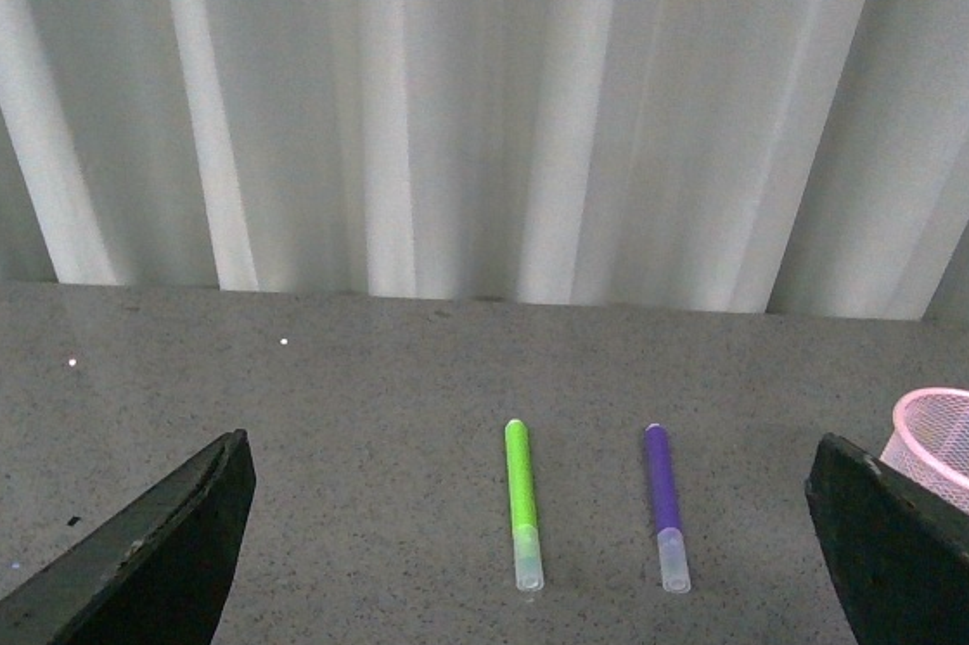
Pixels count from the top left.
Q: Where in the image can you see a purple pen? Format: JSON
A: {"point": [665, 504]}
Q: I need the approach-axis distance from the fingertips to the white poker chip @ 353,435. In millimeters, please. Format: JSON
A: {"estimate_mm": null}
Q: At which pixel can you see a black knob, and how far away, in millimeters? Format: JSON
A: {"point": null, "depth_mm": null}
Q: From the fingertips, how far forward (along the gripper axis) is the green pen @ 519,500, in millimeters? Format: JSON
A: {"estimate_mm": 244}
